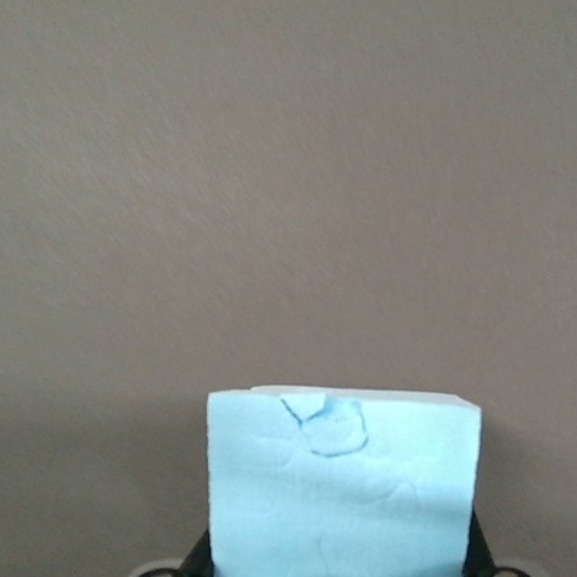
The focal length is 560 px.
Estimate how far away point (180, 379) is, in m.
0.184
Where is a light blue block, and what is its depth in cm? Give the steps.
Position in the image: (342, 488)
Endpoints: (210, 524), (466, 536)
Span in pixels = sqrt((466 - 210)^2 + (536 - 524)^2) = 256 px
Actual span: about 5.8 cm
Distance from the camera = focal length * actual span / span in pixels = 560 * 5.8 / 256 = 12.7 cm
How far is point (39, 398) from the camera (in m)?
0.185
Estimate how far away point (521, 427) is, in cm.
18.2
